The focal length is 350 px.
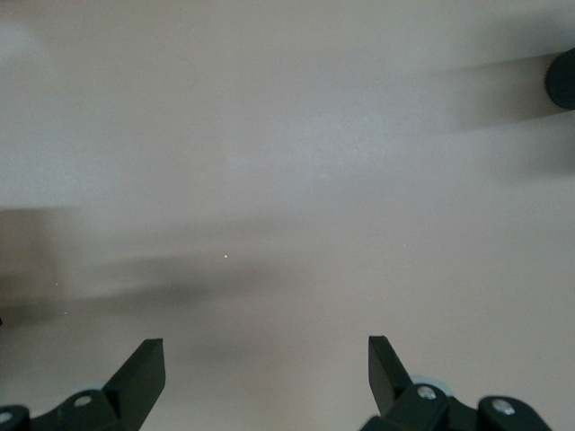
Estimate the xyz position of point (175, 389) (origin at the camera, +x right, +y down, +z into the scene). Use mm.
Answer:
(-216, 326, 653)

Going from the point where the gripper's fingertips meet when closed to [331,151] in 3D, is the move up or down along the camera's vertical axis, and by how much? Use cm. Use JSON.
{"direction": "up", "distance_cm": 17.1}

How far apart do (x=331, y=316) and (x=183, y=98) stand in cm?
46.0

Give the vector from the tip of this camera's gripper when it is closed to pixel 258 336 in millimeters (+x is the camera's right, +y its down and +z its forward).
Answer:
(-47, 159, 472)

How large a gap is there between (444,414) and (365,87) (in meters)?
0.556

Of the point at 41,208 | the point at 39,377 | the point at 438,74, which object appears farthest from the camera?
the point at 39,377

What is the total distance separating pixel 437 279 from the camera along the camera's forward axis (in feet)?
2.021

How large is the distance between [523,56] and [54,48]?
2.545 feet

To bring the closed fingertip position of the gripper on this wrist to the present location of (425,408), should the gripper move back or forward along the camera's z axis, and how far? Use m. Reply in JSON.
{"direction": "back", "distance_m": 0.066}

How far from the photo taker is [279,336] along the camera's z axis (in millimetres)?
635

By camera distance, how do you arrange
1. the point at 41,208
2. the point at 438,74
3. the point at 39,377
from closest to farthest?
1. the point at 438,74
2. the point at 41,208
3. the point at 39,377

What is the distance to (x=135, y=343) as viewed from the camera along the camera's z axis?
64.2cm

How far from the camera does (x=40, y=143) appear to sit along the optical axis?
0.596 meters

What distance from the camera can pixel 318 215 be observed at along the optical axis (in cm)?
60.5

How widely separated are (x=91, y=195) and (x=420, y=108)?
587 mm

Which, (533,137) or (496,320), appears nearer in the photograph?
(533,137)

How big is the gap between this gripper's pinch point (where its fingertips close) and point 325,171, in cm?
45.8

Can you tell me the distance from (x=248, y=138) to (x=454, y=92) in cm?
35.1

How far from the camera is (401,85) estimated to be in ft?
1.882

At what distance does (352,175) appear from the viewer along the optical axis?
1.951ft

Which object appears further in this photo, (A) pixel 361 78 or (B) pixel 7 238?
(B) pixel 7 238

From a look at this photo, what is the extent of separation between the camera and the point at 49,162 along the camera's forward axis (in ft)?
1.969

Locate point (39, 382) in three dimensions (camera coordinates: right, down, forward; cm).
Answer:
(-47.7, 31.6, 65.6)

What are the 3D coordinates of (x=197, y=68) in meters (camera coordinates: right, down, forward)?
(-0.154, -0.247, 0.576)

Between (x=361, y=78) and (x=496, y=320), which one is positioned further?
(x=496, y=320)

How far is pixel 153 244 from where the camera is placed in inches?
24.27

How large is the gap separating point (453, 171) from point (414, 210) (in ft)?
0.304
